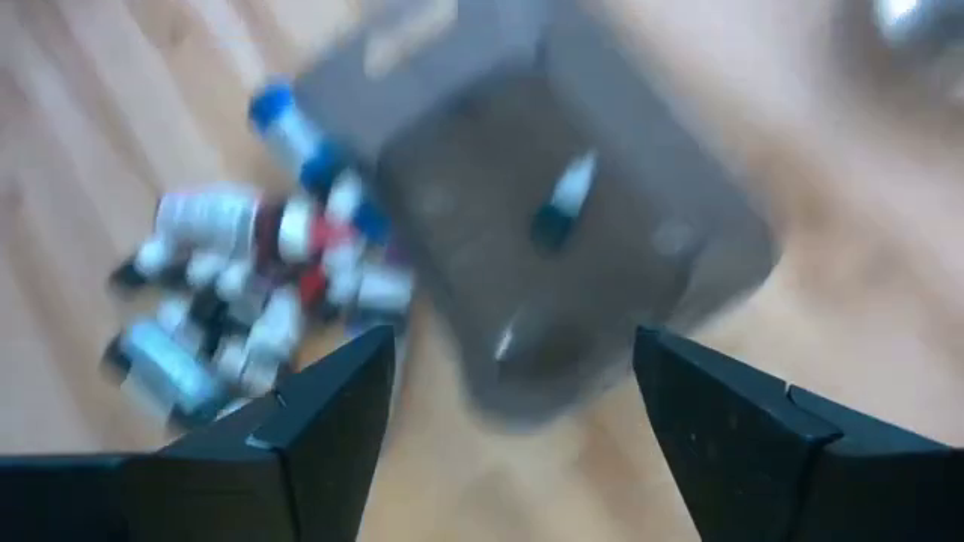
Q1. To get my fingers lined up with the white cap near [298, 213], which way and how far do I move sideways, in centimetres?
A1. left: 12.0 centimetres

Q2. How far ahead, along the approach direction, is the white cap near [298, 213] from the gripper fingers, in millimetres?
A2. 192 millimetres

